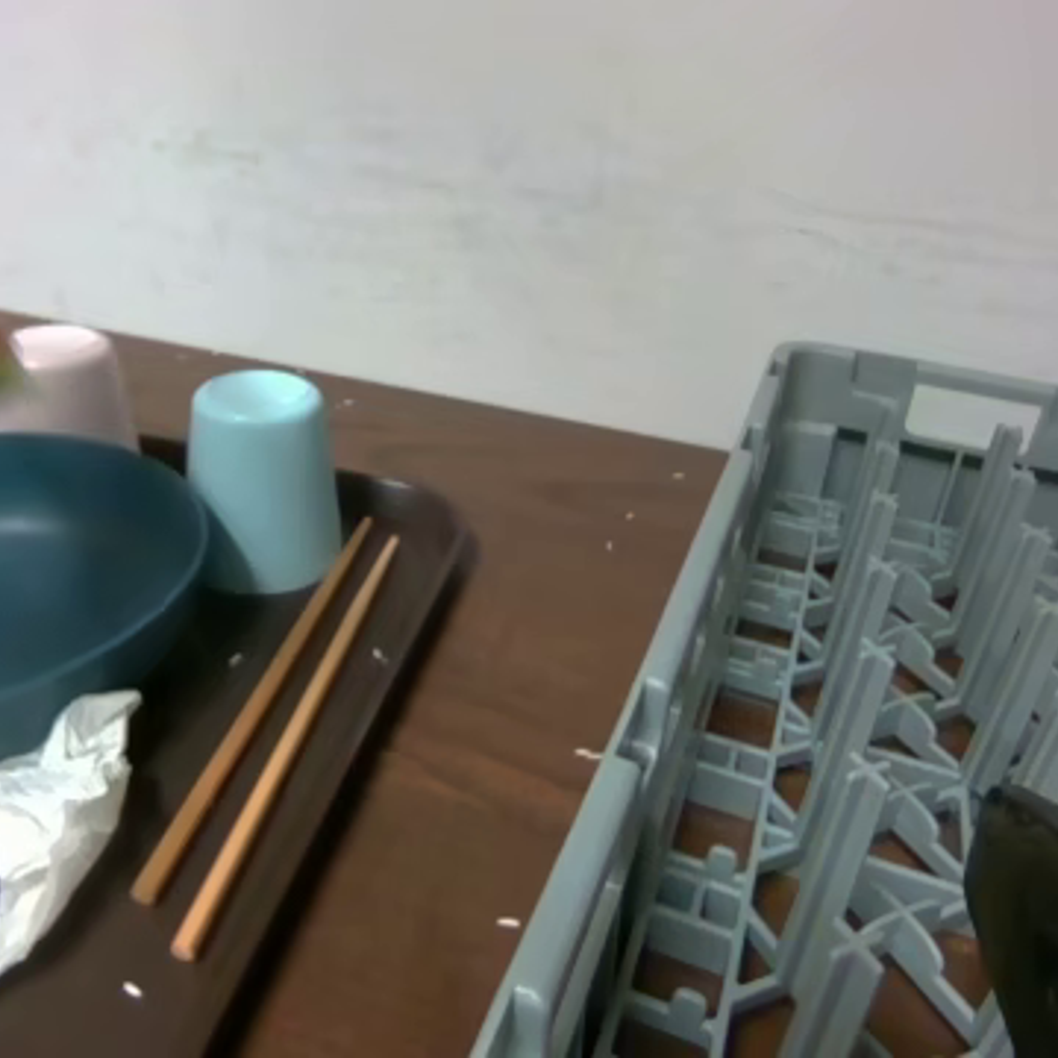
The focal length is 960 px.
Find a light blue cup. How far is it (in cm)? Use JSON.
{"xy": [263, 471], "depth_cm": 40.7}
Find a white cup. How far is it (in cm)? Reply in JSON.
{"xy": [72, 395], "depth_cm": 44.4}
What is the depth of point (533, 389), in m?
0.64
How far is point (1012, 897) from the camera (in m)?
0.09
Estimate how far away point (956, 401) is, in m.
0.52
